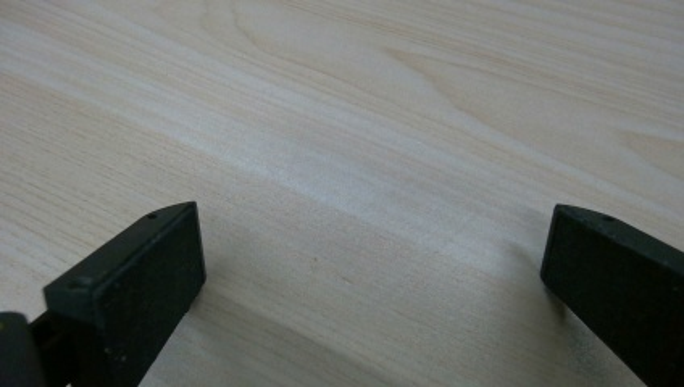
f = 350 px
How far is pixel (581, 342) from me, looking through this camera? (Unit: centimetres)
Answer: ~11.5 cm
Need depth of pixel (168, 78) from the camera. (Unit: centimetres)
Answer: ~16.6 cm
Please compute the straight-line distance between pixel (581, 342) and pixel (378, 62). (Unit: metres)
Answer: ~0.140 m
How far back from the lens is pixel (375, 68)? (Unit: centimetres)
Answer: ~16.8 cm
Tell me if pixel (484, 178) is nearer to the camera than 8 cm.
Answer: nope
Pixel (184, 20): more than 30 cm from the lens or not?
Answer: nope
